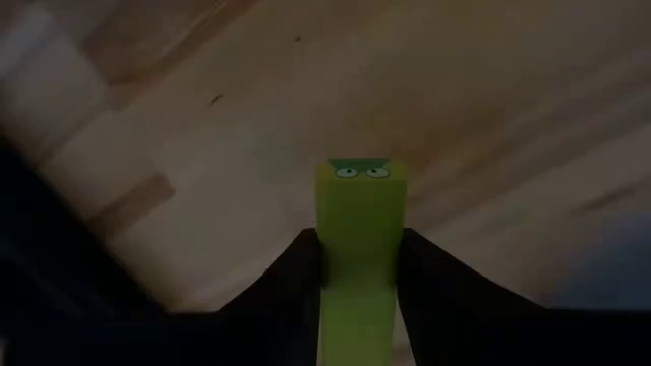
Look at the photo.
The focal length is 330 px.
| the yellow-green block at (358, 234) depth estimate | 9 centimetres |
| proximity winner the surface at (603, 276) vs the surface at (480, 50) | the surface at (480, 50) |
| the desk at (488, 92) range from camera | 12 centimetres |
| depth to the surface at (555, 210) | 13 centimetres |
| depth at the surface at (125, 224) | 16 centimetres |
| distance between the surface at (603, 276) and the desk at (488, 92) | 10 centimetres |
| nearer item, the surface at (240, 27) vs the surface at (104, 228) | the surface at (240, 27) |
